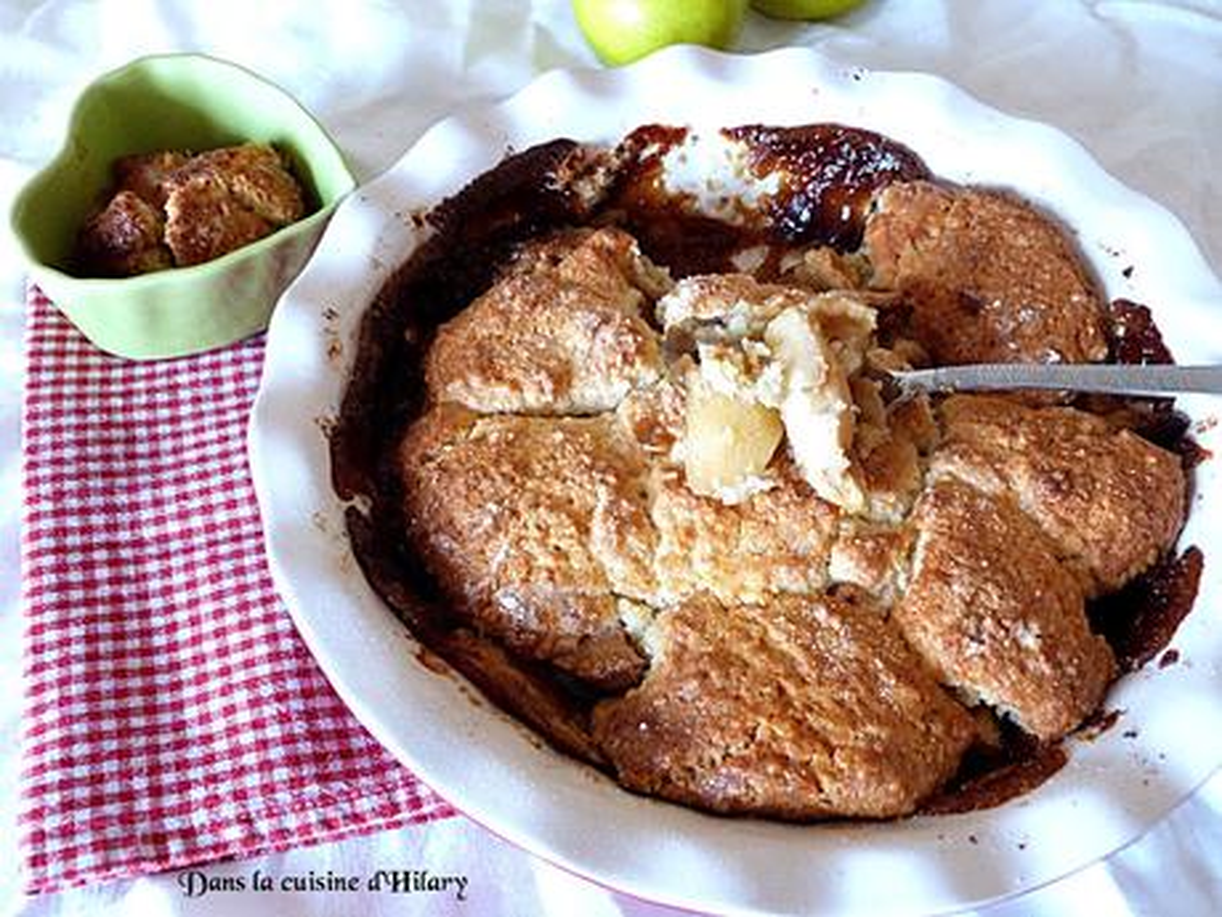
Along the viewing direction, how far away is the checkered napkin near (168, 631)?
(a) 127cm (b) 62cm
b
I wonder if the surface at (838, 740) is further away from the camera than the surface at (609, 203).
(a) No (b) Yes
a
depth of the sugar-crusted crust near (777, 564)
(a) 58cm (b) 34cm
a
